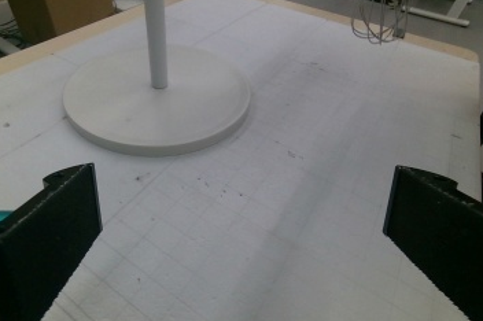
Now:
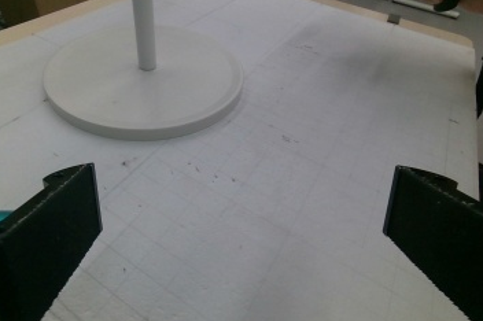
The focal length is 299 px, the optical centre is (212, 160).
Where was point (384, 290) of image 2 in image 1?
[385, 302]
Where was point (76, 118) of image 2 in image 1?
[93, 135]
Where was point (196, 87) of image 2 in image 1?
[206, 104]
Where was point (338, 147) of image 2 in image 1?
[341, 162]
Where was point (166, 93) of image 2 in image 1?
[177, 111]
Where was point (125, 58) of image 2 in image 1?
[138, 76]
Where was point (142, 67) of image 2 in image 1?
[154, 86]
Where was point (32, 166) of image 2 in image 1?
hidden
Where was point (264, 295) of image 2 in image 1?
[269, 305]
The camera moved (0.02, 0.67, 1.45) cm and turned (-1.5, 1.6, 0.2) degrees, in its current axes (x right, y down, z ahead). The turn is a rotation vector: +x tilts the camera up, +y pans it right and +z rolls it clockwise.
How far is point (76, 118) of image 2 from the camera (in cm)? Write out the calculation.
Match in image 1: (93, 135)
Lens distortion: small
With the camera's turn undone = (93, 135) rotated by (1.5, -1.6, -0.2) degrees = (83, 127)
Shift in y = 127 - 118 = 9 px, too small to triangulate
Depth by eye: about 26.2 cm
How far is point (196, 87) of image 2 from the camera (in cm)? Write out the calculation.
Match in image 1: (206, 104)
Lens distortion: small
With the camera's turn undone = (206, 104) rotated by (1.5, -1.6, -0.2) degrees = (197, 96)
Shift in y = 96 - 87 = 9 px, too small to triangulate
Depth by eye: about 30.9 cm
